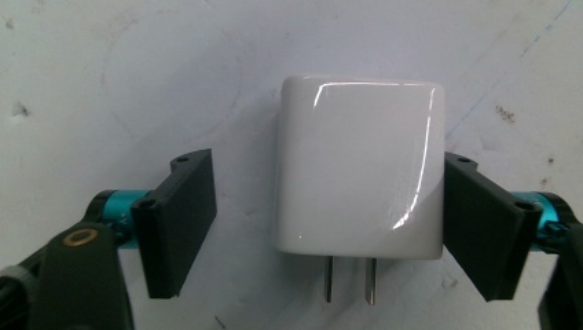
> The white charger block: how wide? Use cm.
4.3 centimeters
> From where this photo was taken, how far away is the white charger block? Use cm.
8.2 centimeters
